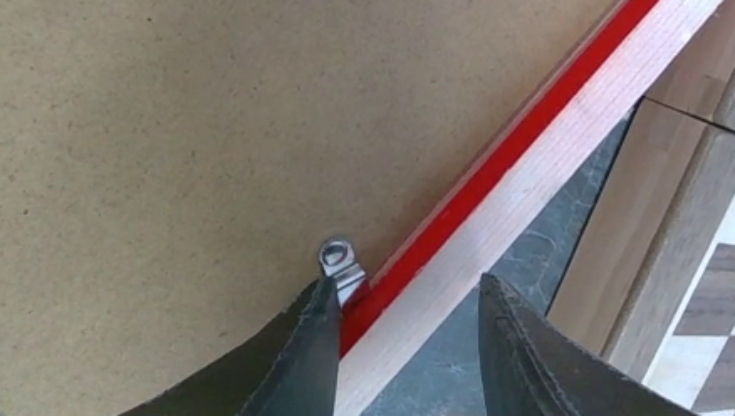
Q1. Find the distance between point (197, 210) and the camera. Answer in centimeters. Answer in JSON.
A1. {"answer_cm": 13.2}

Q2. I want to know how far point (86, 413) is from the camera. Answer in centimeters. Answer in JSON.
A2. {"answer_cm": 14.0}

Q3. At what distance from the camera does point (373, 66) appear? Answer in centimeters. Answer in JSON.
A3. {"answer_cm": 13.6}

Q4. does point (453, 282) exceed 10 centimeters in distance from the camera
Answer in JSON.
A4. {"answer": true}

